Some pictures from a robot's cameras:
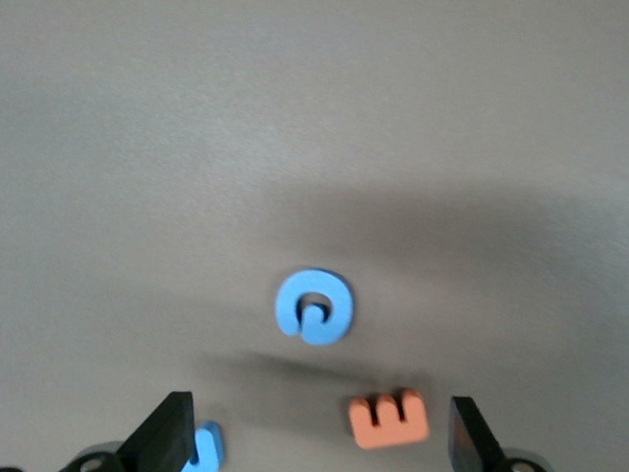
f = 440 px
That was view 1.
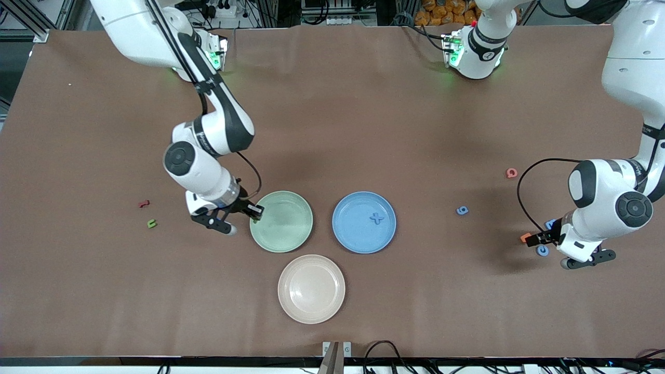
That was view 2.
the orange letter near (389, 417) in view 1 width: 2.3 centimeters.
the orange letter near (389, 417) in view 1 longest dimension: 3.3 centimeters.
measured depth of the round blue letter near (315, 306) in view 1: 18.3 centimeters.
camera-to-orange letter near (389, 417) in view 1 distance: 18.6 centimeters.
